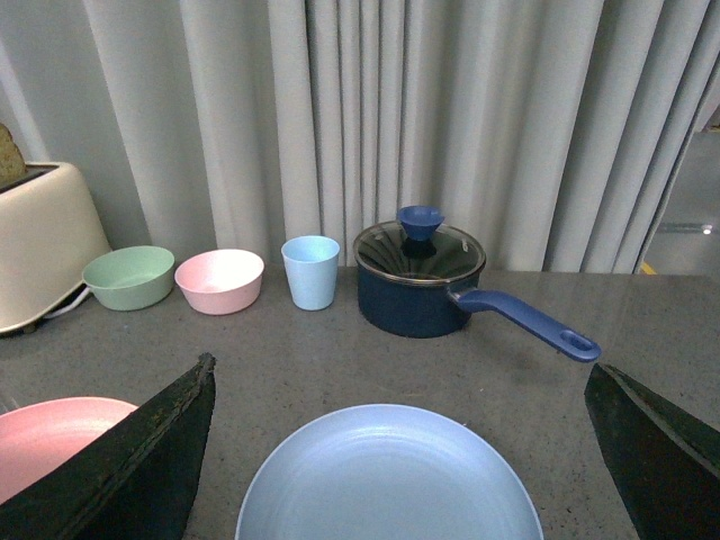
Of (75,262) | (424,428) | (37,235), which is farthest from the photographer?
(75,262)

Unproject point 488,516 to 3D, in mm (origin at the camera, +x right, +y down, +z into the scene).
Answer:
(100, 187, 345)

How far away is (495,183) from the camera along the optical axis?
66.5 cm

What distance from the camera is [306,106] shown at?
571 mm

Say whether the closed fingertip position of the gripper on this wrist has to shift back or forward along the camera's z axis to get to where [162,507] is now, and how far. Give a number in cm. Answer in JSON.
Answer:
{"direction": "back", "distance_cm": 2.3}

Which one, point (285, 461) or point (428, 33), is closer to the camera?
point (285, 461)

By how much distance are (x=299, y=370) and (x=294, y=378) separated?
1.3 centimetres

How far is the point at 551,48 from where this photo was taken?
1.794 feet

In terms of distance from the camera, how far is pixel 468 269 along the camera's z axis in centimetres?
53.2

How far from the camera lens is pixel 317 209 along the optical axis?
66.3 cm

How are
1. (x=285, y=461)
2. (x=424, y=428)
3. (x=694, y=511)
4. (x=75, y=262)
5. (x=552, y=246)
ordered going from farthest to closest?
(x=552, y=246)
(x=75, y=262)
(x=424, y=428)
(x=285, y=461)
(x=694, y=511)

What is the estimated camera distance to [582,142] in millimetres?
602

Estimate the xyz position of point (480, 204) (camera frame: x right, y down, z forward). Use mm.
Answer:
(177, -105, 659)

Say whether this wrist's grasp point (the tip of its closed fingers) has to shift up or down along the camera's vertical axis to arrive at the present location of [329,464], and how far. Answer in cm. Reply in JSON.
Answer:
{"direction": "down", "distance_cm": 13.9}

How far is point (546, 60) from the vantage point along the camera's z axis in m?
0.558

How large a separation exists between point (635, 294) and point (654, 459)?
0.664 m

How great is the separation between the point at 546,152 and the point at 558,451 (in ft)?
1.269

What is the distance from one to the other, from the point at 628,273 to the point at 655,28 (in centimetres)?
34.6

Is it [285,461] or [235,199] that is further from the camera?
[235,199]

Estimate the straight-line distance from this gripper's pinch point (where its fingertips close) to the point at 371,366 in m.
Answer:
0.413

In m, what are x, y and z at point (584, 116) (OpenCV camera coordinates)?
(0.297, -0.211, 0.589)

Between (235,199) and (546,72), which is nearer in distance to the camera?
(546,72)

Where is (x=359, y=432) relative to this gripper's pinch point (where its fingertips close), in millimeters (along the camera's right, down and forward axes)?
(-9, 119, 303)

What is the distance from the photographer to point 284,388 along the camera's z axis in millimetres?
473

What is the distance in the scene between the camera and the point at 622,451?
8.8cm

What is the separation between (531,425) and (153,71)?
61.6cm

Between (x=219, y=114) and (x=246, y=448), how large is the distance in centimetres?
41.2
